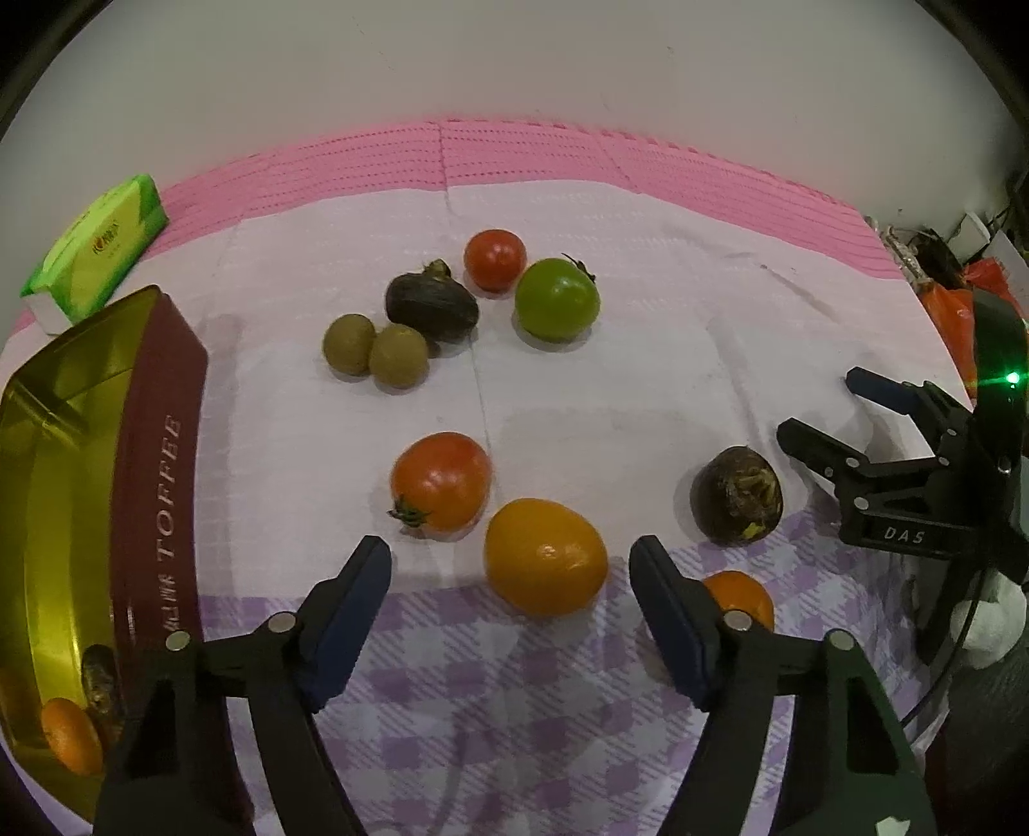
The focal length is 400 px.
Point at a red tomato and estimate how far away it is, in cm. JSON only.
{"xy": [441, 477], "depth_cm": 11.8}
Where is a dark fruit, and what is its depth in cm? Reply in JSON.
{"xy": [737, 494], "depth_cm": 13.1}
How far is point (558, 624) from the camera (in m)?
0.126
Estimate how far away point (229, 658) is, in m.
0.059
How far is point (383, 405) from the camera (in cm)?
15.6
